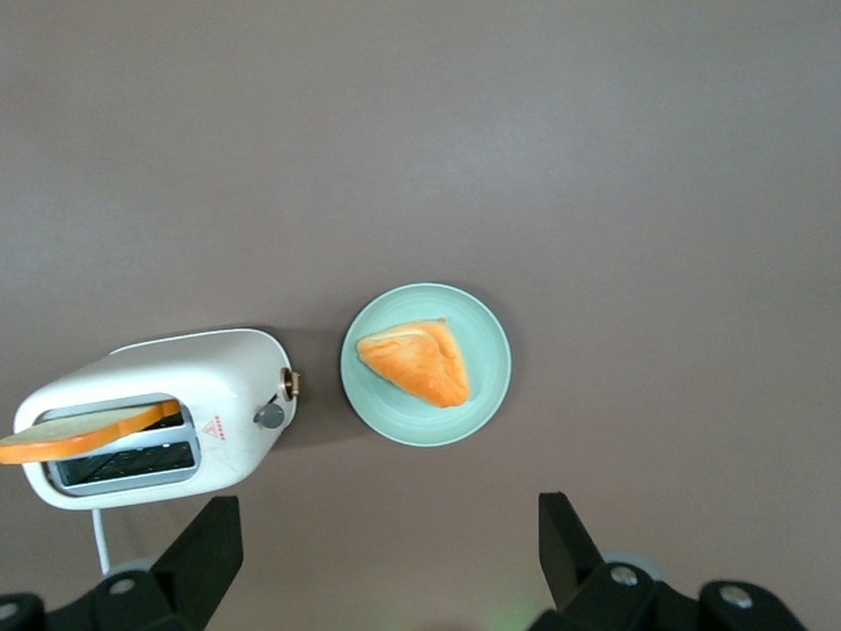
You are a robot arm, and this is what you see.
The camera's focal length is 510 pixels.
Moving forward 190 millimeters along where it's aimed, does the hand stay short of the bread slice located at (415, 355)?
Yes.
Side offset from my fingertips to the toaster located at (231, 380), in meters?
Maybe 0.172 meters left.
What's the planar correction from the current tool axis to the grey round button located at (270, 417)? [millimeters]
The alignment correction needed for the grey round button located at (270, 417) in the end effector's frame is 139 millimeters left and 82 millimeters down.
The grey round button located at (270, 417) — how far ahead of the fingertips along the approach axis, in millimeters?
Something like 312 millimeters.
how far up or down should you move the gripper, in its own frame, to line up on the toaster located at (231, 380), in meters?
The up/down offset of the toaster located at (231, 380) from the tool axis, in the end effector's frame, is 0.046 meters down.
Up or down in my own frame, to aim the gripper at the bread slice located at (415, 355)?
In the tool frame, the vertical direction toward the bread slice located at (415, 355) is down.
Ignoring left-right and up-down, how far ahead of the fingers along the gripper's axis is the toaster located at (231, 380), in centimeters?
Roughly 31.0 centimeters ahead of the tips.
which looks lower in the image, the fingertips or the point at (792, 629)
In the image, the point at (792, 629) appears lower than the fingertips.
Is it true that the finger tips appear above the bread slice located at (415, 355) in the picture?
No.
